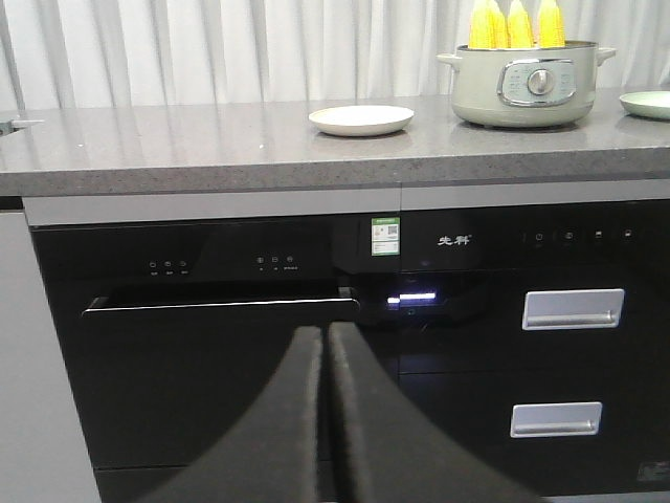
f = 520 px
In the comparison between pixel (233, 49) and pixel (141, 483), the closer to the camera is pixel (141, 483).
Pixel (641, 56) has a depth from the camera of 52 in.
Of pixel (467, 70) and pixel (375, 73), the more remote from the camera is pixel (375, 73).
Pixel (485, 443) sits 39 in from the camera.
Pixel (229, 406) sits 37 in from the camera.
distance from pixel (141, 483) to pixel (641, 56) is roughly 59 in
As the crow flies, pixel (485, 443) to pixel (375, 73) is 35 in.
